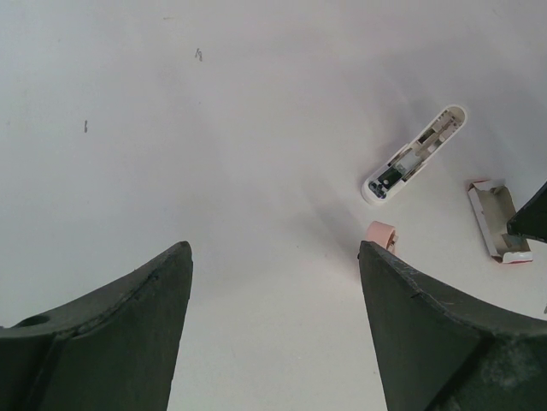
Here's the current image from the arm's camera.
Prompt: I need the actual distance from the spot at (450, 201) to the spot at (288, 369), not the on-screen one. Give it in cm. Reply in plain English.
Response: The distance is about 21.3cm.

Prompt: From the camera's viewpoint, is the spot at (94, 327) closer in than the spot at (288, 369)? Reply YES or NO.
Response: YES

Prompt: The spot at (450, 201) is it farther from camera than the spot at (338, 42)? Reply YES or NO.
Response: NO

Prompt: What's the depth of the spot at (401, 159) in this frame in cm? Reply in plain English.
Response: Around 33.6cm.

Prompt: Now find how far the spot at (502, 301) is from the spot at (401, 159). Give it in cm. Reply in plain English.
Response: Estimated: 15.0cm.

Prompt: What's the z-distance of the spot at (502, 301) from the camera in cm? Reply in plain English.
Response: Maybe 31.0cm.

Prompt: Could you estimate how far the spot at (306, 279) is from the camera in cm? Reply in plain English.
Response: Approximately 29.5cm.

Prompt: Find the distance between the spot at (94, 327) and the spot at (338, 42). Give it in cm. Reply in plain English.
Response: Straight line: 40.8cm.

